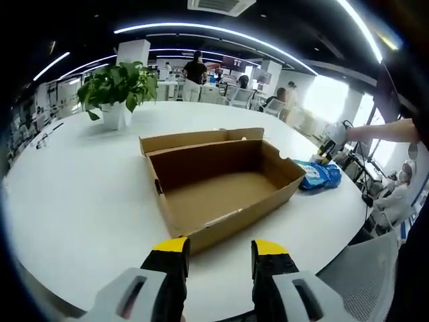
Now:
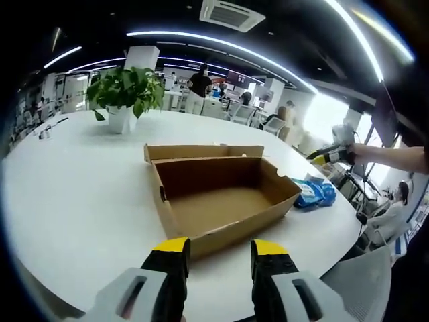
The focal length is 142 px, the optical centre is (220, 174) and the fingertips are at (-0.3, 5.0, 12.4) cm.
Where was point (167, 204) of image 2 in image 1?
[163, 197]
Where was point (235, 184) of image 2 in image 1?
[236, 170]
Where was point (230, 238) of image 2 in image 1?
[232, 228]
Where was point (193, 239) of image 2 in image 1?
[193, 233]
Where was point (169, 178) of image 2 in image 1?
[165, 169]
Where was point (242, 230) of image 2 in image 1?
[244, 219]
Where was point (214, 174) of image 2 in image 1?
[212, 161]
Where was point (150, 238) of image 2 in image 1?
[149, 233]
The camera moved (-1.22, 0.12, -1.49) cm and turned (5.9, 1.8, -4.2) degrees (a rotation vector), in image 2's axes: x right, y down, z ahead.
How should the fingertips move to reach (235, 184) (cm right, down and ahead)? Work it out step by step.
In image 1: (236, 170)
Lens distortion: small
Without the rotation = (236, 170) rotated by (-5.9, -1.8, 4.2) degrees = (231, 186)
Parallax in x = 231 - 235 = -4 px, too small to triangulate
Estimated depth ≈ 38.8 cm
Right of the camera ≈ 4.1 cm
Down from the camera ≈ 2.9 cm
From the fingertips = (right, down, depth) - fingertips = (4.1, 2.9, 38.8) - (-0.3, 5.0, 12.4) = (4.4, -2.1, 26.4) cm
Is that point where the fingertips would close? no
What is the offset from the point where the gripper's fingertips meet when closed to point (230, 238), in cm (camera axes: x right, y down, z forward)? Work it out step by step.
In image 1: (232, 228)
Lens distortion: small
Without the rotation = (232, 228) rotated by (-5.9, -1.8, 4.2) degrees = (223, 246)
Parallax in y = 246 - 238 = 8 px, too small to triangulate
Estimated depth ≈ 21.2 cm
Right of the camera ≈ 1.7 cm
Down from the camera ≈ 10.3 cm
From the fingertips = (right, down, depth) - fingertips = (1.7, 10.3, 21.2) - (-0.3, 5.0, 12.4) = (2.0, 5.3, 8.8) cm
Is that point where the fingertips would close? no
